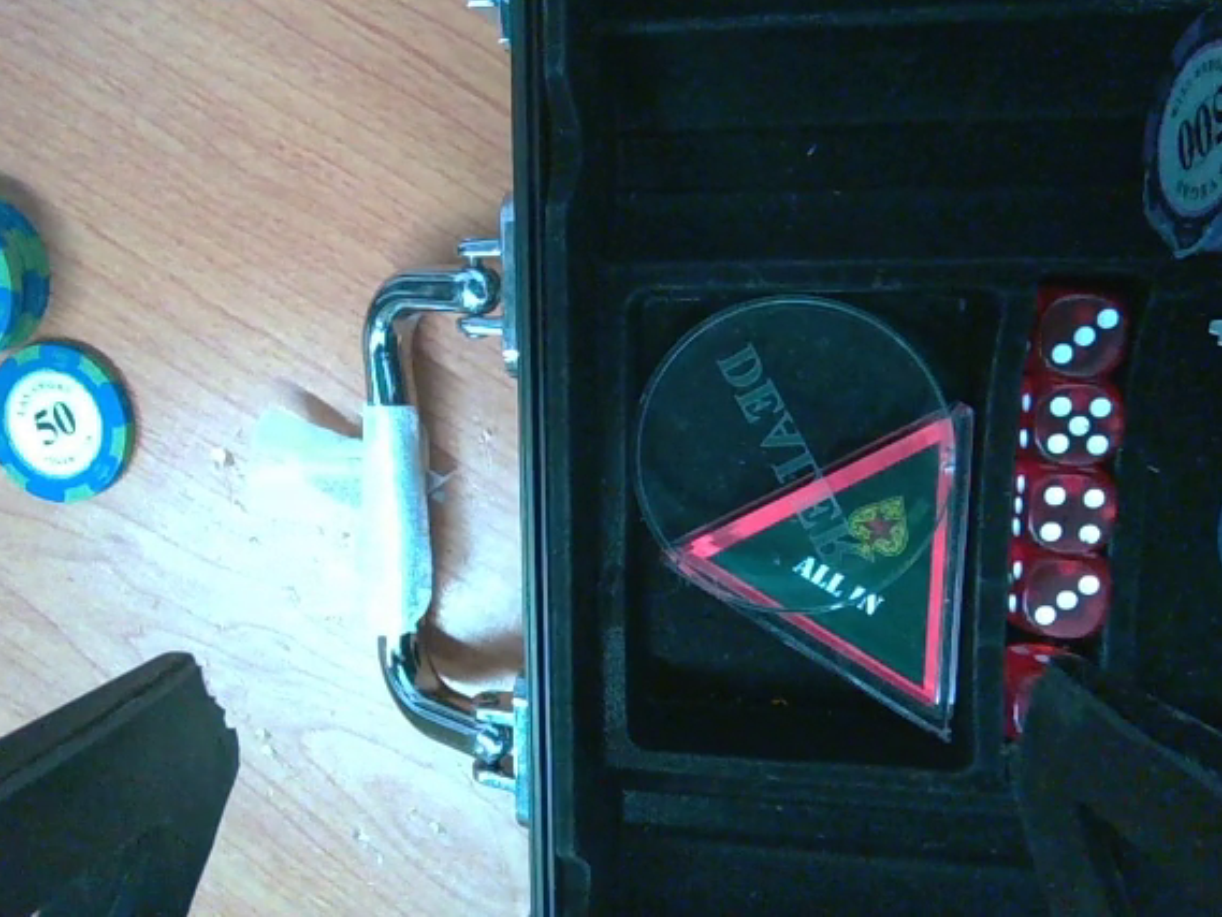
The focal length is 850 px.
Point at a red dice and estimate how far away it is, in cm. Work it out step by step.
Location: (1059, 593)
Edges: (1050, 635), (1064, 557)
Size in the image = sqrt((1064 - 1050)**2 + (635 - 557)**2) = 79 px
Physical size ~ 1.5 cm
Depth = focal length * physical size / size in the image = 850 * 1.5 / 79 = 16.1 cm
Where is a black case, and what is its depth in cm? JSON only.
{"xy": [873, 99], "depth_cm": 16.2}
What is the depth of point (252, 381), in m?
0.199
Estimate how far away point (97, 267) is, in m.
0.201
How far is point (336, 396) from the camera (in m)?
0.196
